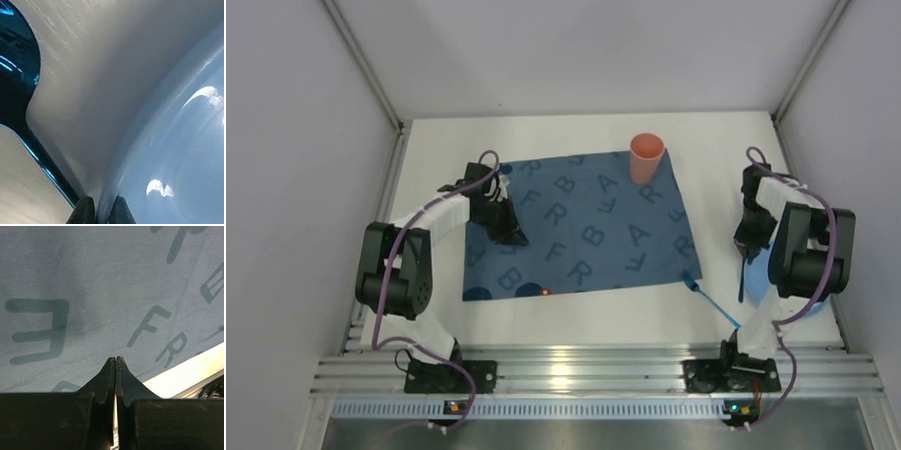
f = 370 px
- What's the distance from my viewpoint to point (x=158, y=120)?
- 13.8 cm
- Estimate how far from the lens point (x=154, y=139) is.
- 14.3 cm
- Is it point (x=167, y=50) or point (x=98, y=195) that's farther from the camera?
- point (x=98, y=195)
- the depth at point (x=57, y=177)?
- 14.3 cm
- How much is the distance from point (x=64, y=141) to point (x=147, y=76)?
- 3.8 cm
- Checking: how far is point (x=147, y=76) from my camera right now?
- 13.0 cm
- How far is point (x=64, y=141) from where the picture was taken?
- 13.5 cm
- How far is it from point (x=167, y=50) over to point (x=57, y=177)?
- 6.3 cm
